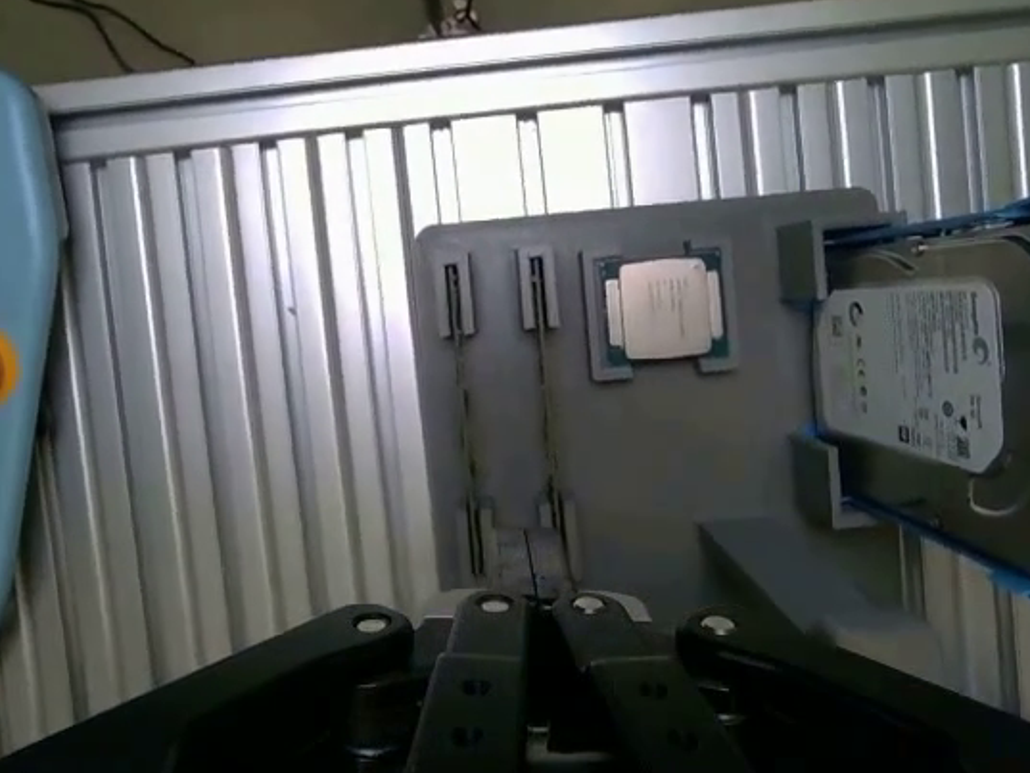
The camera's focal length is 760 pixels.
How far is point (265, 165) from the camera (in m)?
0.35
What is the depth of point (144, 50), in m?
1.20
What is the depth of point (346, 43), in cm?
118.8
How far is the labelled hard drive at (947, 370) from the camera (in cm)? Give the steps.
Actual span ≈ 9.9 cm
Opposite edges: (947, 236), (947, 536)
Apparent span = 536 − 236 = 300 px
Depth = focal length × actual span ÷ apparent span = 760 × 9.9 ÷ 300 = 25.1 cm
